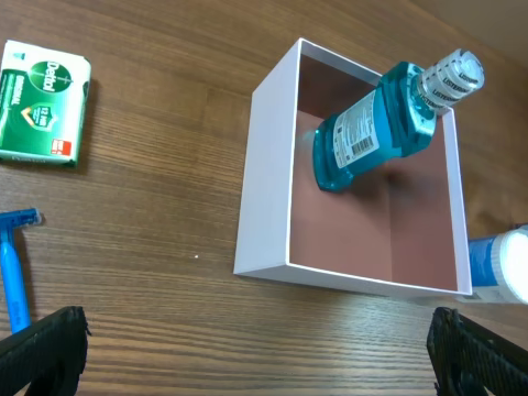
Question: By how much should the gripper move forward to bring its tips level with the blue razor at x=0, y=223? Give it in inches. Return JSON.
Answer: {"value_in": 5.3}

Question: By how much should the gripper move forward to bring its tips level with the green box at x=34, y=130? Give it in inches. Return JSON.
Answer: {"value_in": 6.8}

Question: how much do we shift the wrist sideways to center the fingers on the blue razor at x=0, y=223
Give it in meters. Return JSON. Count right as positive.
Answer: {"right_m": -0.173}

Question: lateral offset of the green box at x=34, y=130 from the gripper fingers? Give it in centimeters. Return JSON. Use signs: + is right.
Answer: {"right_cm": -15.7}

